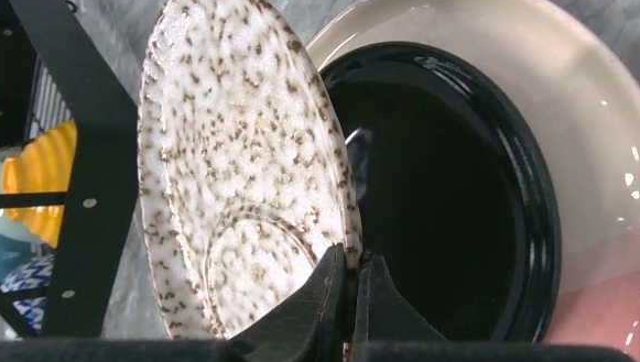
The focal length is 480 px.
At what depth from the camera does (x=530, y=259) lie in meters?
0.144

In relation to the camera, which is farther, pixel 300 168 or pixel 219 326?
pixel 219 326

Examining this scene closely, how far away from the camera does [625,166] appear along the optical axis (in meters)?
0.136

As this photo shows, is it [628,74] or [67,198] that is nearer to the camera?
[628,74]

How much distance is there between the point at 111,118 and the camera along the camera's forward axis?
35.2 centimetres

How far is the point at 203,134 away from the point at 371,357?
0.167m

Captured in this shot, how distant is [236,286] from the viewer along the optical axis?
189 millimetres

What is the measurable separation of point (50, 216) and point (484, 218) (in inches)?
15.77

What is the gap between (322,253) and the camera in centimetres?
15.6

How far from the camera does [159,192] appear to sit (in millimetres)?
212

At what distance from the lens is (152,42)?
0.646 feet

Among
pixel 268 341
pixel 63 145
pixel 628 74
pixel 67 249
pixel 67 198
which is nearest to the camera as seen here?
pixel 268 341

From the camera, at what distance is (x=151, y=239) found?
0.213 m

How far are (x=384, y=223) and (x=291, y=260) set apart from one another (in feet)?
0.145

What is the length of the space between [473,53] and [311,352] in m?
0.146

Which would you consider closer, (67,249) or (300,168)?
(300,168)

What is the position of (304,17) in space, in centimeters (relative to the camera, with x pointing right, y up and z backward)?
(-0.8, 8.8, -26.3)

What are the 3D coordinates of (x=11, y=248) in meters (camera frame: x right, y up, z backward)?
(-0.359, -0.079, -0.597)

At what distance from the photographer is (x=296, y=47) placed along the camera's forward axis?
14.4cm

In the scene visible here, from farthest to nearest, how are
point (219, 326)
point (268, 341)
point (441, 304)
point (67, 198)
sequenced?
point (67, 198) → point (219, 326) → point (441, 304) → point (268, 341)

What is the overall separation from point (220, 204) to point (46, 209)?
1.029 ft

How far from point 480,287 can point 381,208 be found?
0.170 feet

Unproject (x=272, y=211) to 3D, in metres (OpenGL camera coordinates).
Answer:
(-0.016, -0.011, -0.171)
